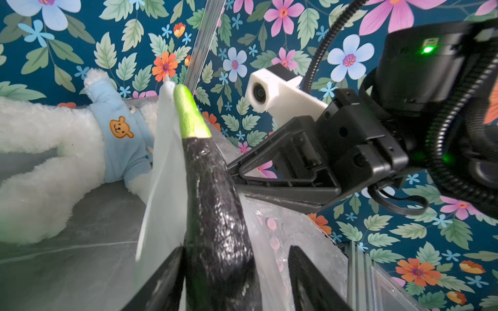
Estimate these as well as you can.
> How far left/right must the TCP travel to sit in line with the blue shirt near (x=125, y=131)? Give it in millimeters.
189 mm to the left
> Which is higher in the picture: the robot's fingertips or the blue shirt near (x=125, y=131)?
the blue shirt near (x=125, y=131)
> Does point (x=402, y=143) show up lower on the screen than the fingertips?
no
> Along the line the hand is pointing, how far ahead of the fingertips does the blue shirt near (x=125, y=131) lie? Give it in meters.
0.210 m
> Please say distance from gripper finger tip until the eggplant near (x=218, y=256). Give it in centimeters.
2.8 cm
